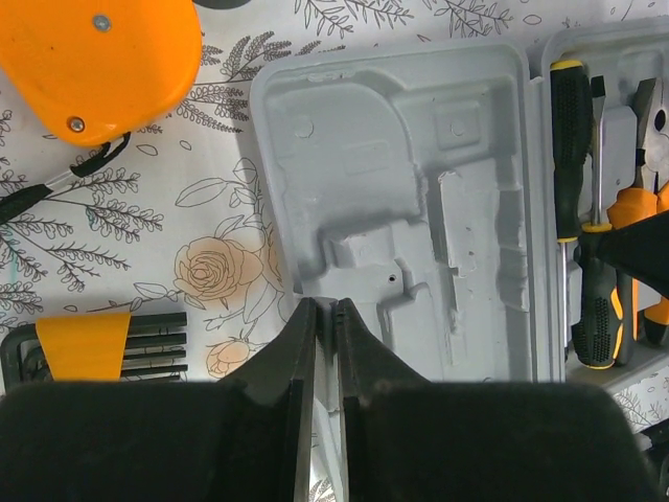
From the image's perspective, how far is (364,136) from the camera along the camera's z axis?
173mm

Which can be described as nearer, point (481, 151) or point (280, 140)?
point (280, 140)

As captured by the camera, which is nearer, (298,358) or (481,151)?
(298,358)

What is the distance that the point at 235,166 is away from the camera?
0.516ft

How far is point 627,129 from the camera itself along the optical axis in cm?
20.6

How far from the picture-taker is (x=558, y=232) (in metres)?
0.20

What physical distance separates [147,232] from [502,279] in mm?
170

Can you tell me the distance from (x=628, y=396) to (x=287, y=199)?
0.938 ft

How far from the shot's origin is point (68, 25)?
0.11 m

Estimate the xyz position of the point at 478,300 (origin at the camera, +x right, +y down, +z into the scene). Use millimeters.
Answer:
(73, 23, 209)

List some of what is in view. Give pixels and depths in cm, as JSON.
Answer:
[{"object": "orange tape measure", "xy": [99, 58], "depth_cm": 11.7}, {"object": "orange label", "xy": [89, 346], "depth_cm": 14.3}, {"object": "flowered desk", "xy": [225, 267], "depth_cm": 16.3}, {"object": "grey case", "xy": [408, 209], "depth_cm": 18.8}]

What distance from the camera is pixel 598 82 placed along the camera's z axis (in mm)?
194

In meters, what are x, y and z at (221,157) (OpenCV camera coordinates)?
(-0.044, -0.038, 0.155)

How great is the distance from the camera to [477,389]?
0.110 ft

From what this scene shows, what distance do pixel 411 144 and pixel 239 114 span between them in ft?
0.25

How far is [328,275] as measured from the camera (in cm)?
17.5

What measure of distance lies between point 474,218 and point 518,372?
92 mm
